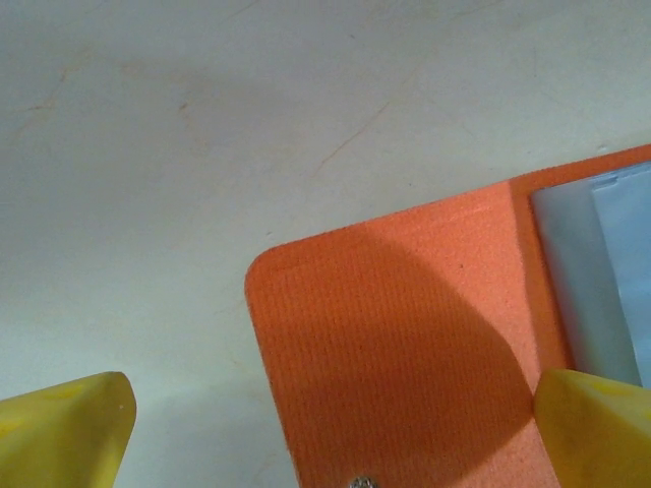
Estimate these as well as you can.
Estimate how far from the lens the spot at pixel (411, 145) is.
About 10.5cm from the camera.
How distant is the spot at pixel (43, 130) from the spot at pixel (456, 207)?
Looks like 13.0cm.
In three-dimensional space, how far apart are the spot at pixel (243, 14) and the spot at pixel (451, 436)?
Roughly 12.7cm in a straight line.
how far is it the spot at pixel (533, 37) to the spot at pixel (240, 367)
Around 12.0cm.
Can you tell how far the spot at pixel (533, 37) is from the camera?
Approximately 9.6cm.
Camera-to-spot at pixel (451, 436) range?
Somewhere near 10.4cm.
Let me know the depth of the spot at pixel (243, 14).
That's 11.0cm.
Find the distance between the spot at pixel (240, 367) and the camera.
Somewhere near 12.3cm.
